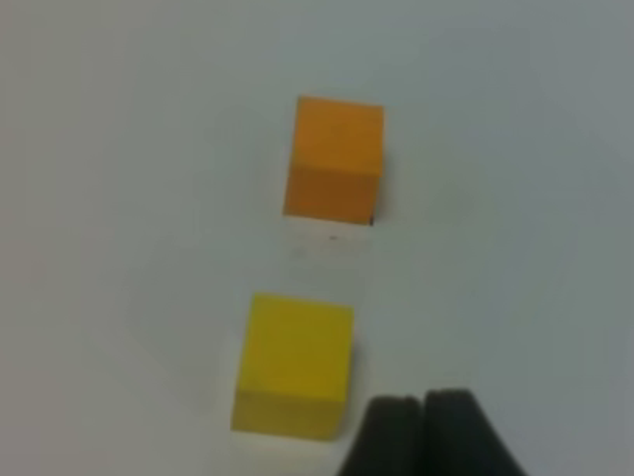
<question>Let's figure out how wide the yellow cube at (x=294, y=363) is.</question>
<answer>Probably around 42 mm.</answer>
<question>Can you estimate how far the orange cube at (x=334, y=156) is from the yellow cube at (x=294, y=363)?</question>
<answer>~102 mm</answer>
